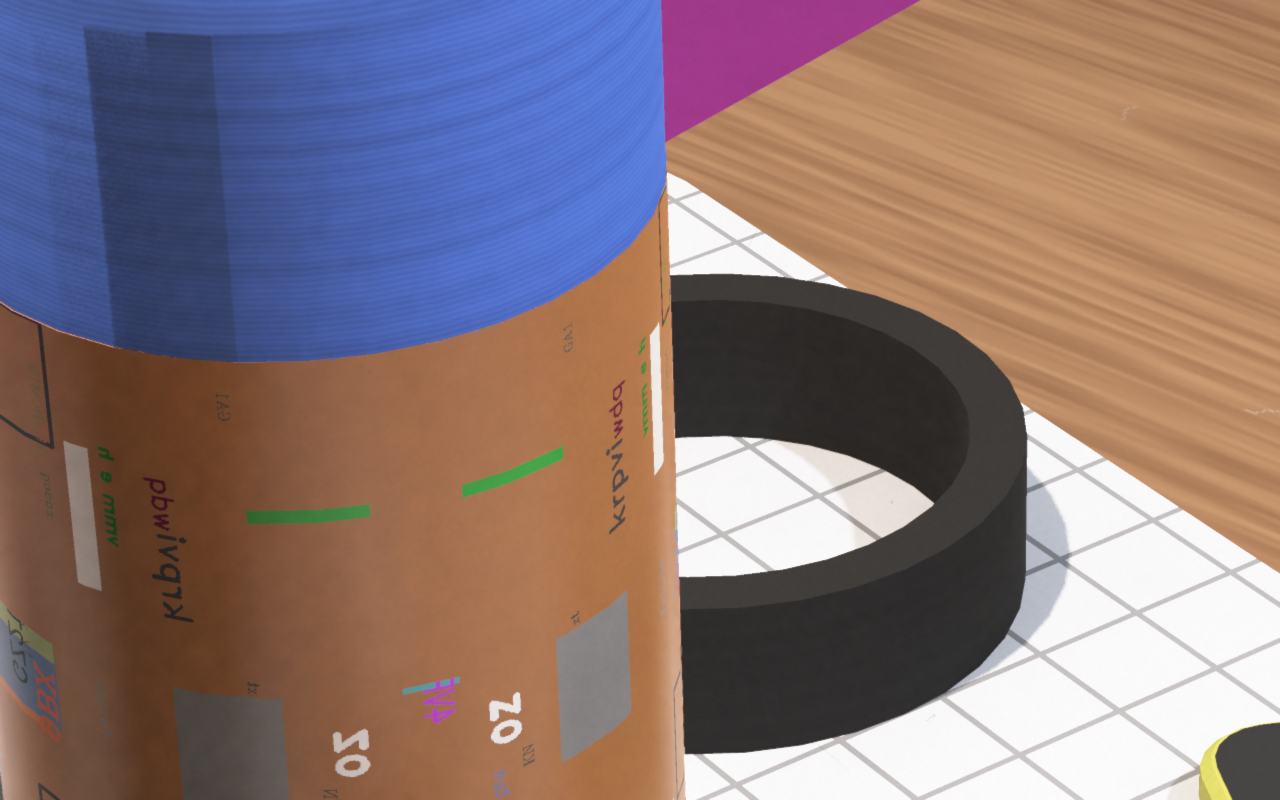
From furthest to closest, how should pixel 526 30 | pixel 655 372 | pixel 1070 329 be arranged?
pixel 1070 329 → pixel 655 372 → pixel 526 30

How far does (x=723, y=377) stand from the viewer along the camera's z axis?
0.752 m

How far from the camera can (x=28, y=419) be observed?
50.0cm

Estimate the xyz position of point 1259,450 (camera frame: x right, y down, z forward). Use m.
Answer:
(0.094, 0.008, 0.751)

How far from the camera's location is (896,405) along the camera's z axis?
29.10 inches

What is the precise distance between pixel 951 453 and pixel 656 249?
0.734 ft

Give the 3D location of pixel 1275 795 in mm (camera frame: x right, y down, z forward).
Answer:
(84, 53, 659)

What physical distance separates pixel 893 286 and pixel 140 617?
309mm

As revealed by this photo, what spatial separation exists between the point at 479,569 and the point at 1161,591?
0.767ft

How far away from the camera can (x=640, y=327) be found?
50.9 cm

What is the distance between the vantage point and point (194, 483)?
49.3 cm

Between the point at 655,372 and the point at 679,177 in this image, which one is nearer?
the point at 655,372

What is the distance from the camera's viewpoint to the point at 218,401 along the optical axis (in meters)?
0.487

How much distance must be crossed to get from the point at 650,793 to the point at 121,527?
0.236 feet

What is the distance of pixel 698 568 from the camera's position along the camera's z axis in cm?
72.6

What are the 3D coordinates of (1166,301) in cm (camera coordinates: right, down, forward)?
(8.4, -1.6, 79.0)

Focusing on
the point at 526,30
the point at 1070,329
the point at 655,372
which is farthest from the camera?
the point at 1070,329

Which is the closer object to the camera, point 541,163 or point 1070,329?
point 541,163

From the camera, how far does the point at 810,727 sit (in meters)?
0.686

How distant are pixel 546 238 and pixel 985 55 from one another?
38.5cm

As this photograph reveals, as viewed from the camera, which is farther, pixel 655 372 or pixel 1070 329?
pixel 1070 329

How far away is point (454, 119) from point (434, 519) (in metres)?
0.044

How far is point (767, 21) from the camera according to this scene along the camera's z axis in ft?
9.342
